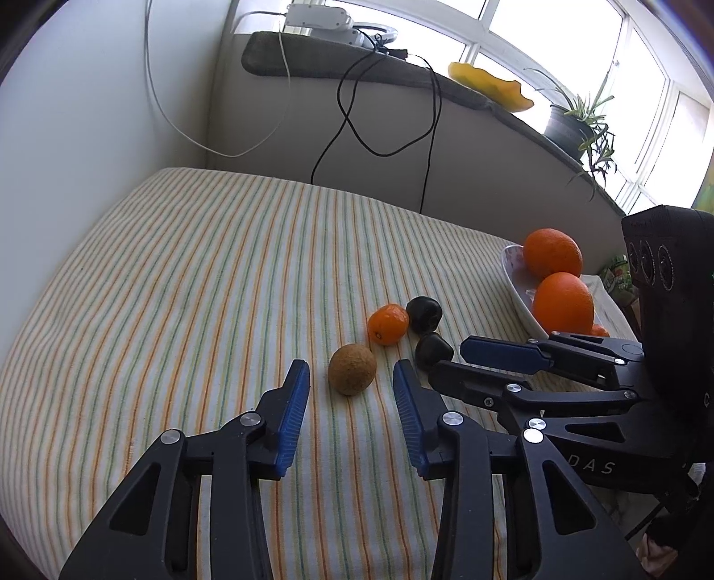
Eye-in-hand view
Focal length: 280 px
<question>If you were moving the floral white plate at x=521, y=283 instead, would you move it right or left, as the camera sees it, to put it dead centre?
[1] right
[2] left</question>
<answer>[2] left</answer>
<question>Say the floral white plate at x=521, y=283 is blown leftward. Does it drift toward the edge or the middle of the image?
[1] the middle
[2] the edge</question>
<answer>[1] the middle</answer>
